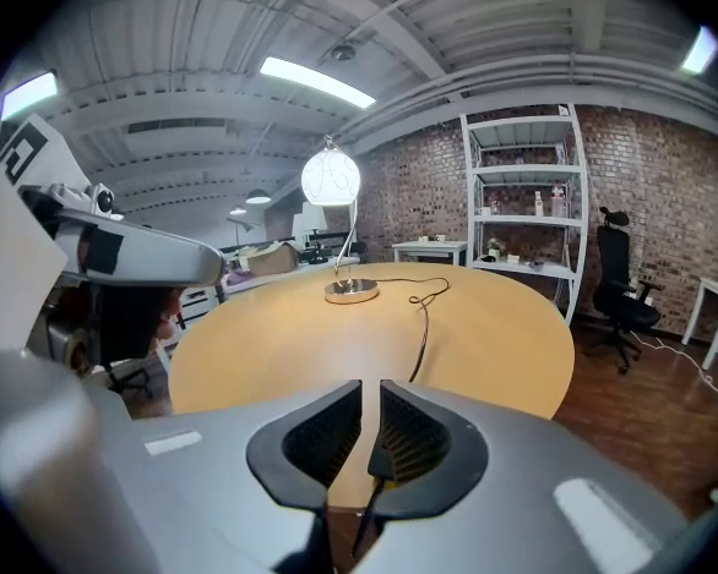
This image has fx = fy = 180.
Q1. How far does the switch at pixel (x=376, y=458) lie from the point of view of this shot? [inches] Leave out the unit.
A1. 4.6

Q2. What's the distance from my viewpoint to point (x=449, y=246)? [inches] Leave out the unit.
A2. 68.2

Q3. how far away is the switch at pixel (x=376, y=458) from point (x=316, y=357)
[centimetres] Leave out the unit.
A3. 16.9

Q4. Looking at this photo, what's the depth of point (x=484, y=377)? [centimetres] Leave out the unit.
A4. 17.9

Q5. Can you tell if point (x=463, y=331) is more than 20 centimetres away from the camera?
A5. yes

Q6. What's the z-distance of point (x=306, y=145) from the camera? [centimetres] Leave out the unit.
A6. 305.2

